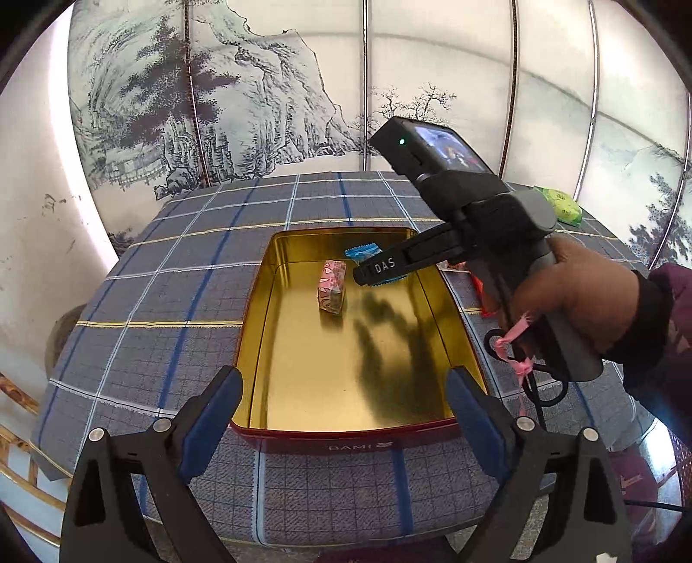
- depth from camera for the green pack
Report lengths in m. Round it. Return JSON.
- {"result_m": 0.47}
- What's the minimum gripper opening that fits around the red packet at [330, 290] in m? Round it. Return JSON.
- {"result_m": 0.03}
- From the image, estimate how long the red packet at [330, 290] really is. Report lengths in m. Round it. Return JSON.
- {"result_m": 0.06}
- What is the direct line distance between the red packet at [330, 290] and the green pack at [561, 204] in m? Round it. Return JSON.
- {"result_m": 0.63}
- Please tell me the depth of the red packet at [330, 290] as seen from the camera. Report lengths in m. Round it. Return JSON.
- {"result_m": 0.26}
